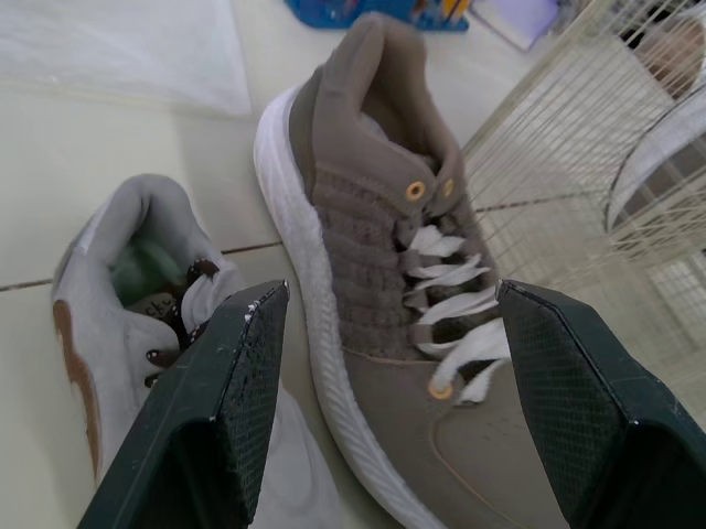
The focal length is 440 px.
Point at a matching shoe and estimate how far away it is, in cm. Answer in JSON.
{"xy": [359, 162], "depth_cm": 17.6}
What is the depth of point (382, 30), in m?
0.18
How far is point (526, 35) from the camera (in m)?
0.52
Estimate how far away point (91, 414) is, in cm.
12.2
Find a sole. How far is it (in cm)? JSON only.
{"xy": [295, 217], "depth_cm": 20.1}
